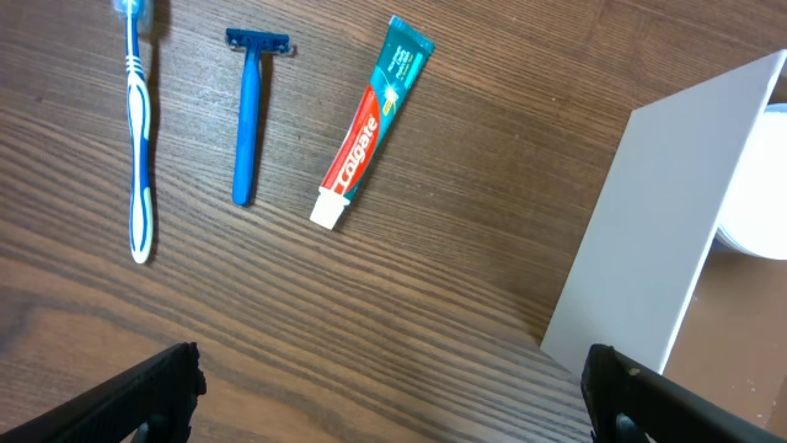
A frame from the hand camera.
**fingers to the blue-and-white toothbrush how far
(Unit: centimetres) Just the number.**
24.7

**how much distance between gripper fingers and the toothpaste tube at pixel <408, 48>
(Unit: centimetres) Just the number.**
22.3

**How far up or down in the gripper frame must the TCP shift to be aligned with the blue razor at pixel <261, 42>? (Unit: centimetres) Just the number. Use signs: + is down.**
-6.4

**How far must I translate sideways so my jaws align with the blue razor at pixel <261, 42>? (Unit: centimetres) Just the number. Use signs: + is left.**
+8.5

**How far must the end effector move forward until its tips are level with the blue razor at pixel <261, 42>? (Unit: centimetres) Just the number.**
20.9

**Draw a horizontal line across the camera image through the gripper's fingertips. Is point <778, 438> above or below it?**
below

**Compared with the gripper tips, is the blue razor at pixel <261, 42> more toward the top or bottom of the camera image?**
top

